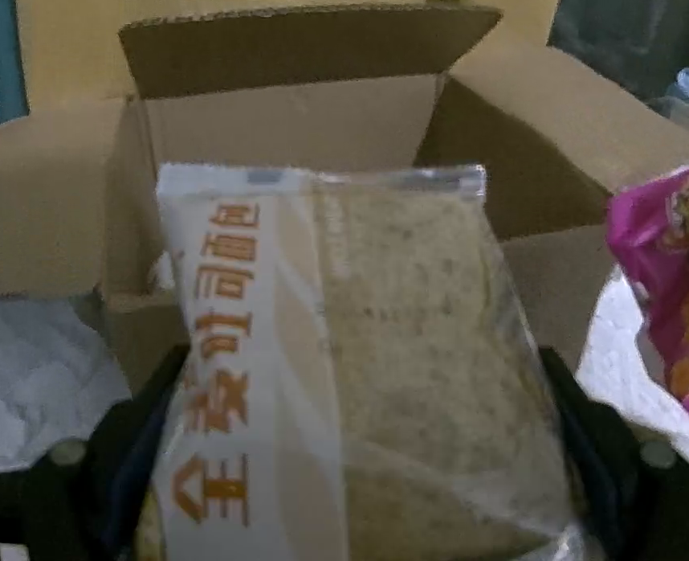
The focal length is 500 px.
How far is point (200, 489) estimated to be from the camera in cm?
7.5

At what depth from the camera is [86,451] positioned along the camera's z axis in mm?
74

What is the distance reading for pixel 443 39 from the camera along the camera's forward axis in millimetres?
336

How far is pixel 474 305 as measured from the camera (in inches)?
4.43

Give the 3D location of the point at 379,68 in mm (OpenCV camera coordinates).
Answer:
(28, -170, 372)

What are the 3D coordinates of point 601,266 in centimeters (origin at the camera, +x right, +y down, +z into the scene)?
(14.4, -0.5, 25.1)

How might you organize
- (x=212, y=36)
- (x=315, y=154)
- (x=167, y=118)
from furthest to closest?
(x=315, y=154) → (x=167, y=118) → (x=212, y=36)

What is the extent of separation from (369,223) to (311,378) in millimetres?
52

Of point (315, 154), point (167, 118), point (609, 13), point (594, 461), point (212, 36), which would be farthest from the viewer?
point (609, 13)

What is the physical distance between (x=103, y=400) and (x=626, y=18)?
0.888 metres

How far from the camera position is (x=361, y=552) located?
7.2 centimetres

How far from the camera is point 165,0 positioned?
0.939ft

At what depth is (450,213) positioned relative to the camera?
138 mm

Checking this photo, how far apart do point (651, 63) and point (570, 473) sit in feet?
3.045

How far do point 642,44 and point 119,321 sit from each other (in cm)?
90.6

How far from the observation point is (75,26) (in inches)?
10.78

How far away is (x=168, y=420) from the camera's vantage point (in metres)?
0.086

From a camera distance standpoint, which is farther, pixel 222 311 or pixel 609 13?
pixel 609 13

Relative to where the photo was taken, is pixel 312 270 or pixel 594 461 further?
pixel 312 270

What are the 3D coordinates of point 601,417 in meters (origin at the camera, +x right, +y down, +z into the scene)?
(0.050, 0.028, 0.085)

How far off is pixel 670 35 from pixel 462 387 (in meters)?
0.938

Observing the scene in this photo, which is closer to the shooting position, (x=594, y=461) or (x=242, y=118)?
(x=594, y=461)

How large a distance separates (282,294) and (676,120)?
21.88 inches
